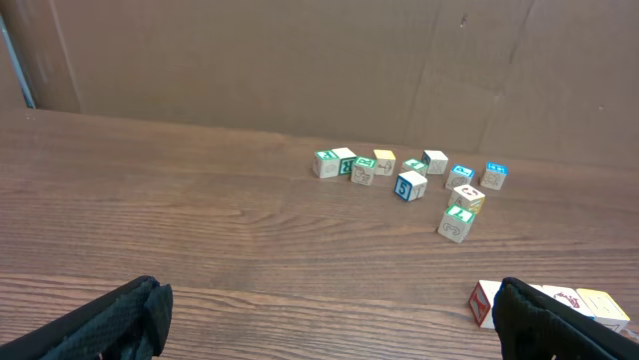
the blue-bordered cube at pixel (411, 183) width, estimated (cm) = 4.0
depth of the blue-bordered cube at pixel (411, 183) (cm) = 44.3
